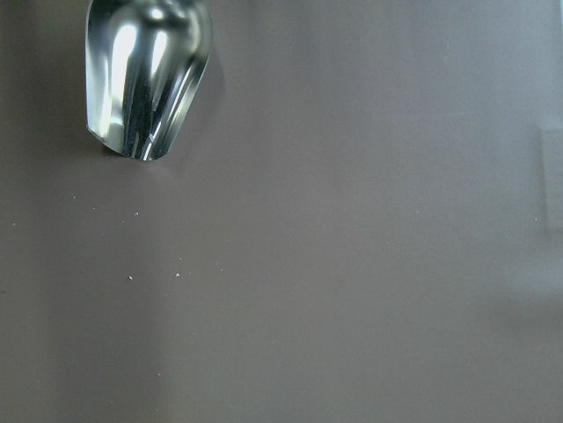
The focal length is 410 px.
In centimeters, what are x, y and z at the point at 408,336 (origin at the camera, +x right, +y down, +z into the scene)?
(11.5, 11.5, 37.1)

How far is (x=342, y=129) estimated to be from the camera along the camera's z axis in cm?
36.4

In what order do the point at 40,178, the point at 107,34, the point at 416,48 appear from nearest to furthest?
the point at 107,34 < the point at 40,178 < the point at 416,48

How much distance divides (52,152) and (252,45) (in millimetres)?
193

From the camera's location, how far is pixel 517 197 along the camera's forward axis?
0.38 metres

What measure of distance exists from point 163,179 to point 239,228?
7.8 centimetres

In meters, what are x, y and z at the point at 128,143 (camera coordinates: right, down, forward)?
(-0.128, -0.056, 0.338)

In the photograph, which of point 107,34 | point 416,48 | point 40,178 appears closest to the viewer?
point 107,34

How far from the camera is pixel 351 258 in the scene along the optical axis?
0.37 m

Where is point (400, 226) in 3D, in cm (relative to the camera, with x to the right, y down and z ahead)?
(10.7, 1.5, 36.9)

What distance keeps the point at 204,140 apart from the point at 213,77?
0.183ft

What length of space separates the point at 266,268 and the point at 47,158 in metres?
0.21

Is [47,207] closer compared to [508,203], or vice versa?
[47,207]

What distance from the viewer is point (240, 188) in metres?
0.36

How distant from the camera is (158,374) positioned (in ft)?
1.16

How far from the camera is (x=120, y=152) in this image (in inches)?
13.36

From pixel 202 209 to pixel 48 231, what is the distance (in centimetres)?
13.0

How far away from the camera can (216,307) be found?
35.6 centimetres

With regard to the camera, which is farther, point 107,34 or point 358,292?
point 358,292

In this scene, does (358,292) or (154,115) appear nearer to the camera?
(154,115)

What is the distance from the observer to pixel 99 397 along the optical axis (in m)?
0.35

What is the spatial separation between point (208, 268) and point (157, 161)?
0.336 ft

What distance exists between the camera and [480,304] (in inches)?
14.80
